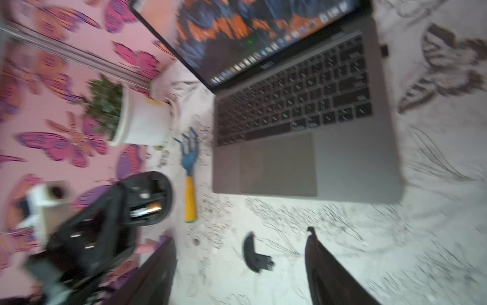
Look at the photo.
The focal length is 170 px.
If the small dark stub near (384, 50) were moved across to the opposite side of the gripper, which way would it go in the image, right or left? Return JSON. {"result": "left"}
In the camera image, is it false that the small dark stub near (384, 50) isn't on the wireless mouse near (147, 197)'s left? Return JSON. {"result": "no"}
Which side of the gripper, from the camera's view, would a correct description put the wireless mouse near (147, 197) on, right or left? Return JSON. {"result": "left"}
If the image were displayed upside down on a monitor, which of the small dark stub near (384, 50) or the wireless mouse near (147, 197) would a viewer see further up the screen? Return JSON. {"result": "the wireless mouse"}
